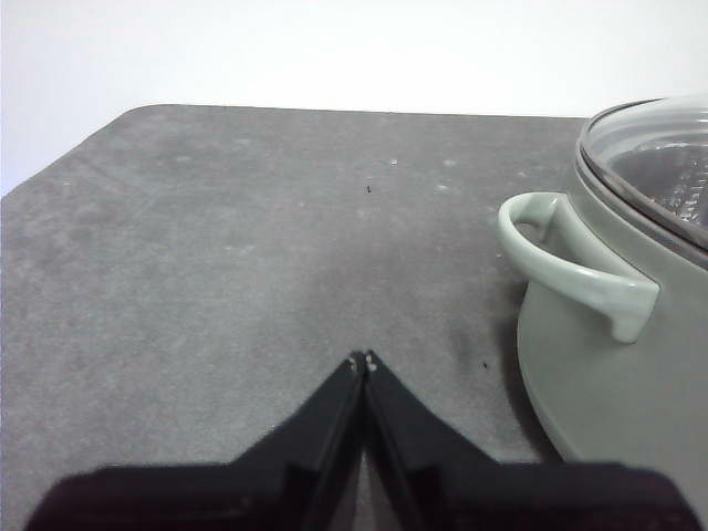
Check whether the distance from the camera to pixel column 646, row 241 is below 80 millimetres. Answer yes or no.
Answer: No
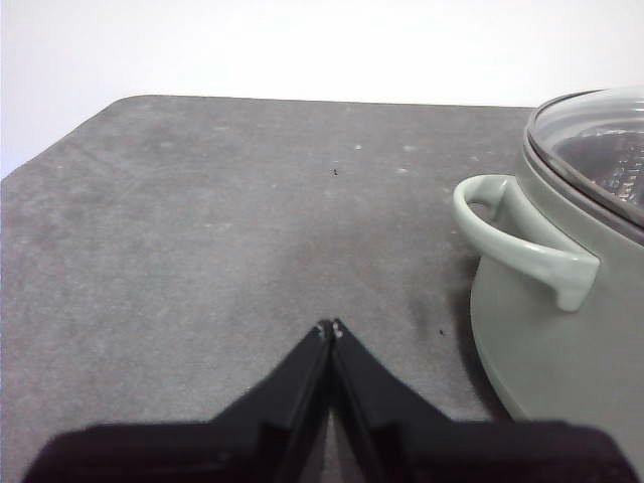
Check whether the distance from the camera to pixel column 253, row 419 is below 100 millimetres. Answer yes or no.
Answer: Yes
